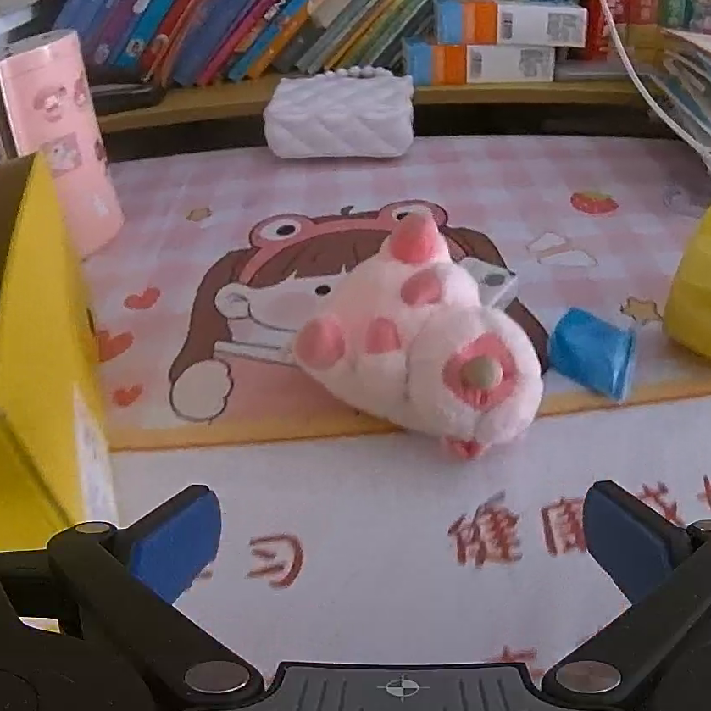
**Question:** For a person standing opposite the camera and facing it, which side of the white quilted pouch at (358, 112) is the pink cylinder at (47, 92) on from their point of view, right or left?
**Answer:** Right

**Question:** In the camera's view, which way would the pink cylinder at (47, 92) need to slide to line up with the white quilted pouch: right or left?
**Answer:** Right

